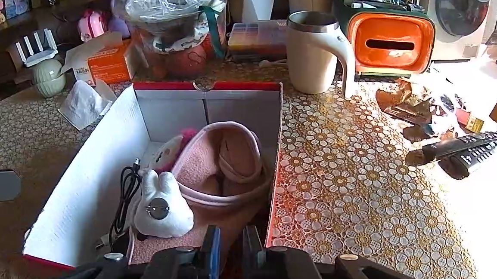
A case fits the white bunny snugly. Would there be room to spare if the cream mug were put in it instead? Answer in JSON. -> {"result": "no"}
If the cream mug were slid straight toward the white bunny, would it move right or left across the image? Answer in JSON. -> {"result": "left"}
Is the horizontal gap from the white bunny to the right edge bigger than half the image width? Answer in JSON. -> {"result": "yes"}
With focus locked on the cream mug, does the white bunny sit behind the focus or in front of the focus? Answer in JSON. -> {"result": "in front of the focus"}
